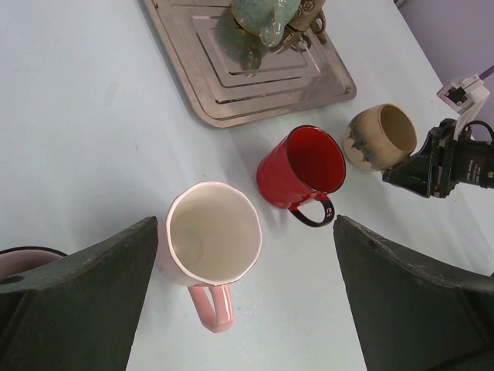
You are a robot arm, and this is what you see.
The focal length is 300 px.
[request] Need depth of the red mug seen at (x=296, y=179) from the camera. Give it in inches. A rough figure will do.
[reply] I'd say 13 inches.
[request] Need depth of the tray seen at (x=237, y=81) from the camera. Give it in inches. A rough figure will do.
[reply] I'd say 18 inches.
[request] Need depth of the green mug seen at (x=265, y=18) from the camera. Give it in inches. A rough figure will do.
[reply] I'd say 18 inches.
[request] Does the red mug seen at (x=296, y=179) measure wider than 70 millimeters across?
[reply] yes
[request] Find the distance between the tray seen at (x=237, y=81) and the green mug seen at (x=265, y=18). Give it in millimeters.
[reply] ~113 millimeters
